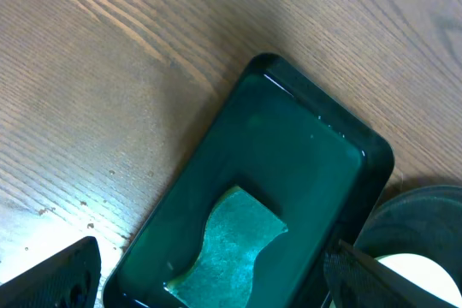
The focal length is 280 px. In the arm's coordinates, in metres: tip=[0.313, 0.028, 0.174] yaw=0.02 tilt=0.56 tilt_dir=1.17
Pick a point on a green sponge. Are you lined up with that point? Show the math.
Green sponge: pixel (214, 286)
Going straight down, the gripper lands at: (166, 197)
Error right in the picture ≈ 0.041 m
Error up in the picture ≈ -0.077 m
Picture right, in the arm's axes = (cos(yaw), sin(yaw)) = (cos(0.02), sin(0.02)) = (1.000, 0.020)
Picture up, in the arm's axes = (-sin(yaw), cos(yaw)) = (-0.020, 1.000)
Move = error right · picture right + error up · picture up = 0.041 · (1.000, 0.020) + (-0.077) · (-0.020, 1.000) = (0.043, -0.076) m
Target = tip + move = (0.313, 0.028) + (0.043, -0.076) = (0.356, -0.048) m
Length of the move = √(0.043² + (-0.076)²) = 0.087 m
Lined up (within 0.02 m)? 0.087 ≥ 0.02, so no
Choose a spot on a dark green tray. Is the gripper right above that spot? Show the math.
Dark green tray: pixel (286, 146)
Going straight down, the gripper lands at: (166, 197)
Error right in the picture ≈ 0.126 m
Error up in the picture ≈ 0.053 m
Picture right, in the arm's axes = (cos(yaw), sin(yaw)) = (cos(0.02), sin(0.02)) = (1.000, 0.020)
Picture up, in the arm's axes = (-sin(yaw), cos(yaw)) = (-0.020, 1.000)
Move = error right · picture right + error up · picture up = 0.126 · (1.000, 0.020) + 0.053 · (-0.020, 1.000) = (0.125, 0.056) m
Target = tip + move = (0.313, 0.028) + (0.125, 0.056) = (0.438, 0.084) m
Length of the move = √(0.125² + 0.056²) = 0.137 m
Lined up (within 0.02 m)? 0.137 ≥ 0.02, so no
